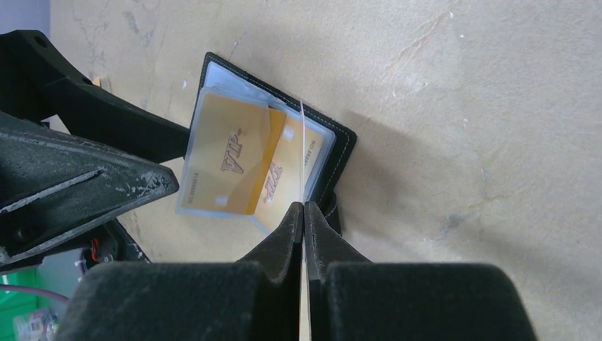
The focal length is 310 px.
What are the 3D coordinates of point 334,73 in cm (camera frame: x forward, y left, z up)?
(19.3, -1.7, 6.4)

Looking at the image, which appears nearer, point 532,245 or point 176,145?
point 532,245

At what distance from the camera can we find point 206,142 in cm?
19.3

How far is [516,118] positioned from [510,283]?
133 millimetres

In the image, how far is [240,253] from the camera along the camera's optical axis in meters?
0.27

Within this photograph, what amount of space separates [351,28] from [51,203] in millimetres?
183

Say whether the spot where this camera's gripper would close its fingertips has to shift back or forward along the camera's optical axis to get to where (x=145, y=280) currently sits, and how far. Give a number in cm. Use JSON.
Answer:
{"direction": "back", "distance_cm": 11.6}

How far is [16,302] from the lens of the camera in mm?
662

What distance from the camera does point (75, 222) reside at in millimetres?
149

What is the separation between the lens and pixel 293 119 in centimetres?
20.5

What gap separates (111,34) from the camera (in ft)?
1.22

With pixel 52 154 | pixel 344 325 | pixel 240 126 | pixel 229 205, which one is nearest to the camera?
pixel 344 325

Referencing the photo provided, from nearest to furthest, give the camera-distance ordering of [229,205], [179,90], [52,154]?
[52,154]
[229,205]
[179,90]

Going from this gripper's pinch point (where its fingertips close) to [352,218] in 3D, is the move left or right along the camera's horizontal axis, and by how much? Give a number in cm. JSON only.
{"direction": "right", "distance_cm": 3.1}

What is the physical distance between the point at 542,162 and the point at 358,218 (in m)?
0.10

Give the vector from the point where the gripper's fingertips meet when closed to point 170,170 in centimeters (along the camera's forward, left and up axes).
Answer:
(0.2, 6.6, 1.8)

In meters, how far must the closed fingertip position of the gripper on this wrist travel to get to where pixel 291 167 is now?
0.06

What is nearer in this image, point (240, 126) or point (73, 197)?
point (73, 197)

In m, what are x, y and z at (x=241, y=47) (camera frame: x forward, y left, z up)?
(0.240, 0.052, 0.100)

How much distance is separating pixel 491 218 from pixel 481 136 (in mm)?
41

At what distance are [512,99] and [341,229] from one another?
11.9 centimetres

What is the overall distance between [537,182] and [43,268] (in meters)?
0.88

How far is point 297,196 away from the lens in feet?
0.69

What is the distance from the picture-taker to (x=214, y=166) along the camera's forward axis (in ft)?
0.67

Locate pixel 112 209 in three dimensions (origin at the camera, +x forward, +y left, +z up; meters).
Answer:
(0.150, 0.095, -0.017)

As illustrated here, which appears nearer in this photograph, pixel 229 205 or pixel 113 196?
pixel 113 196

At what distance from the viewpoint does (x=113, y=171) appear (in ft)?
0.47
